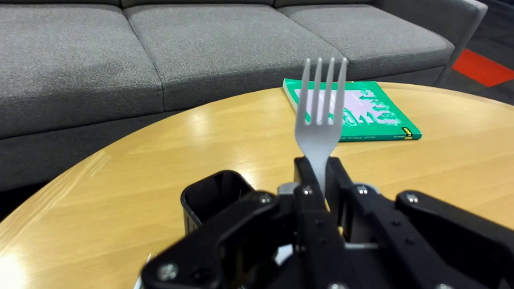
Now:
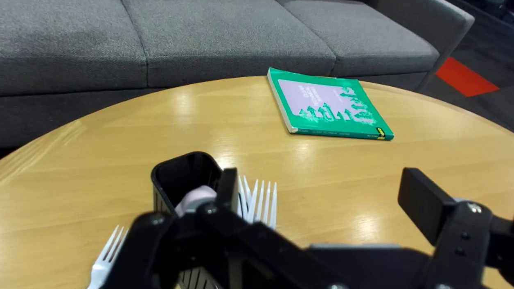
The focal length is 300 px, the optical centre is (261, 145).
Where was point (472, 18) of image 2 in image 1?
[485, 6]
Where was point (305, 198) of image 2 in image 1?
hidden
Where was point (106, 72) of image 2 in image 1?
[124, 101]
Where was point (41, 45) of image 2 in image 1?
[61, 81]
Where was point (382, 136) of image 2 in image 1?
[409, 135]
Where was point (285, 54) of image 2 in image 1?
[296, 64]
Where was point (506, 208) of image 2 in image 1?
out of view
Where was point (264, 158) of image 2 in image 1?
[290, 170]
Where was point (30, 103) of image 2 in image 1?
[55, 138]
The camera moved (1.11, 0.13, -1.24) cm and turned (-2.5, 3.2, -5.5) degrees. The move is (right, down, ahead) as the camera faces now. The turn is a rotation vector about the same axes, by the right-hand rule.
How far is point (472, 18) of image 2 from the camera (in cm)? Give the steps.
Match in image 1: (485, 6)
Lens distortion: small
With the camera's turn undone = (485, 6) rotated by (2.5, -3.2, 5.5) degrees = (476, 17)
Parallax in x = 476 - 472 = 4 px, too small to triangulate
Depth by eye ≈ 151.1 cm
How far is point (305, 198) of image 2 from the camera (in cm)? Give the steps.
Match in image 1: hidden, so can't triangulate
Depth by eye ≈ 46.6 cm
